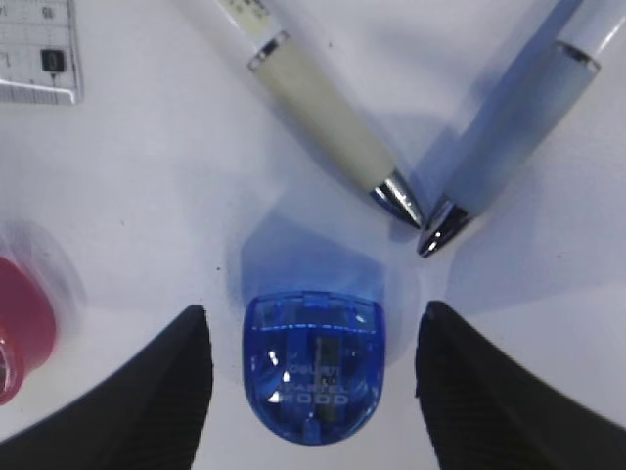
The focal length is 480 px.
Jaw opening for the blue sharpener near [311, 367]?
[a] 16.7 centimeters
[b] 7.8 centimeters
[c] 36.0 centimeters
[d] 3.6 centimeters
d
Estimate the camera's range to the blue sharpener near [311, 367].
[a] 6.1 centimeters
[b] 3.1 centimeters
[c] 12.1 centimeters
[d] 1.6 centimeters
c
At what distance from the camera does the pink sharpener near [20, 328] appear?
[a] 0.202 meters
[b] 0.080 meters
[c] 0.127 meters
c
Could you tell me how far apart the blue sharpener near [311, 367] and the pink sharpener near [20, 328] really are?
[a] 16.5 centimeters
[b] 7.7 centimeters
b
